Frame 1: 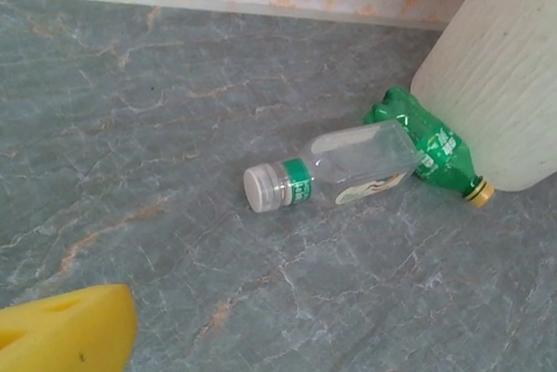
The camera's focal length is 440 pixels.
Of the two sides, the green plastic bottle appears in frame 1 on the right.
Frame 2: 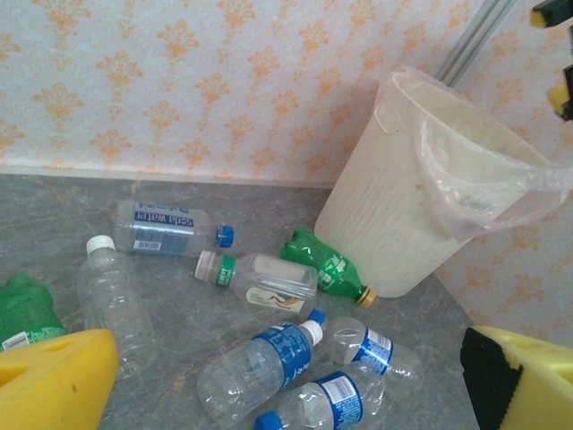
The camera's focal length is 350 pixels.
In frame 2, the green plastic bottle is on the left.
